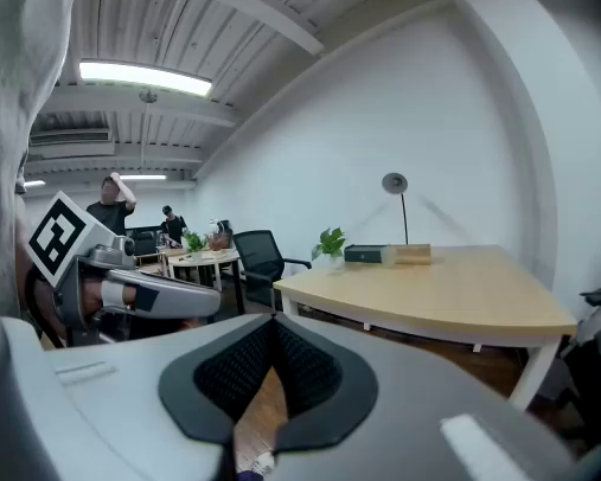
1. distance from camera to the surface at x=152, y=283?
It's 10.7 cm away.
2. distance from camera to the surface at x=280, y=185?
It's 204.2 cm away.
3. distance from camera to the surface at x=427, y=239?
It's 115.5 cm away.
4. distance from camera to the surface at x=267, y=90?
It's 177.2 cm away.
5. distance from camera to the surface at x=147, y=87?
It's 98.4 cm away.
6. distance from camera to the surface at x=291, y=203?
It's 197.2 cm away.
